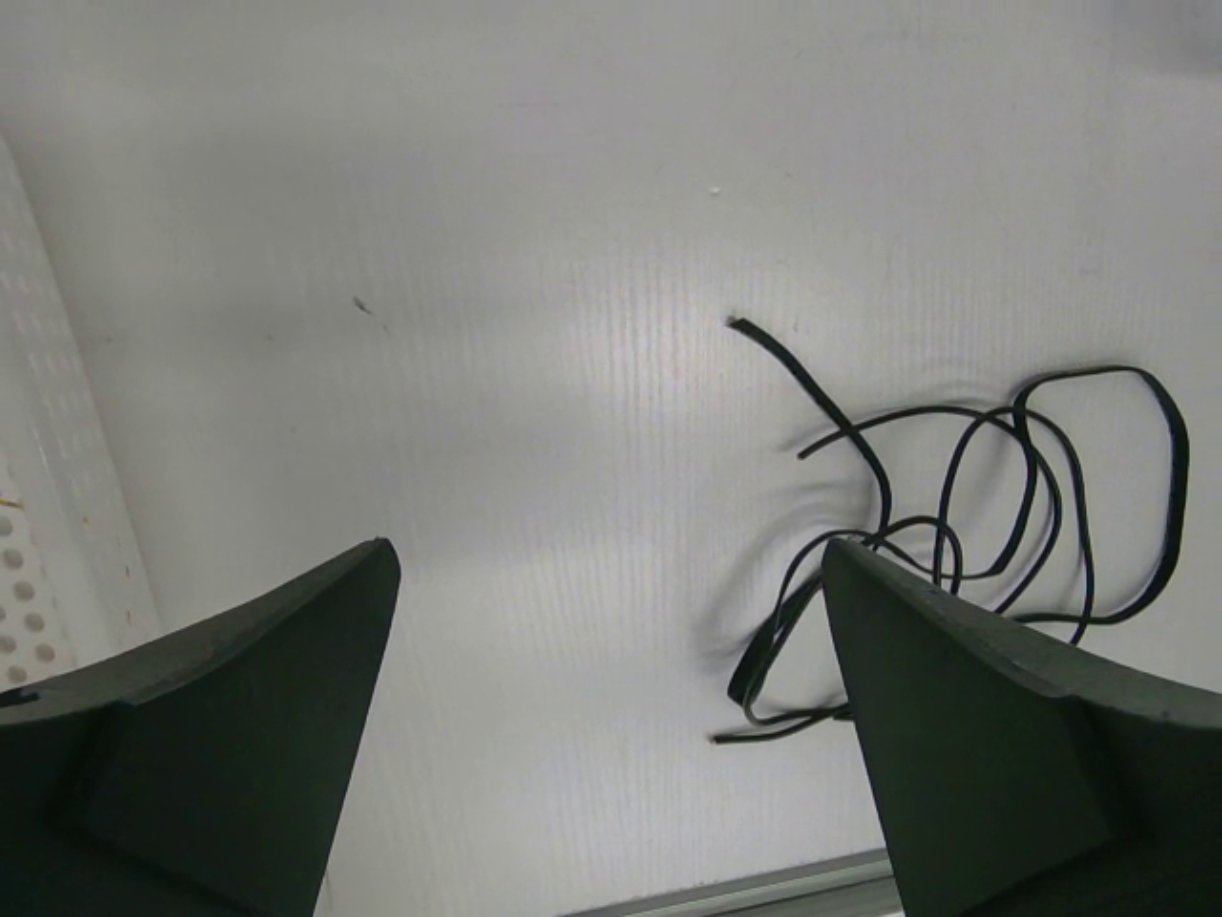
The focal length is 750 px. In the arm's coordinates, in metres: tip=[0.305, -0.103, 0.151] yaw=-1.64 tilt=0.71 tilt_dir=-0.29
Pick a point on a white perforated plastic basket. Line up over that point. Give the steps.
White perforated plastic basket: pixel (73, 587)
Going straight down, the gripper lands at: (542, 444)
Gap right in the image ~ -0.150 m
Gap up in the image ~ -0.033 m
Image right, in the arm's axes = (cos(yaw), sin(yaw)) = (cos(-1.64), sin(-1.64)) = (-0.069, -0.998)
Image up, in the arm's axes = (-sin(yaw), cos(yaw)) = (0.998, -0.069)
Move = gap right * image right + gap up * image up = -0.150 * (-0.069, -0.998) + (-0.033) * (0.998, -0.069) = (-0.023, 0.152) m
Goal = tip + move = (0.305, -0.103) + (-0.023, 0.152) = (0.282, 0.049) m
Length of the move = sqrt((-0.023)**2 + 0.152**2) = 0.154 m
Lined up already (within 0.02 m)? 0.154 >= 0.02, so no
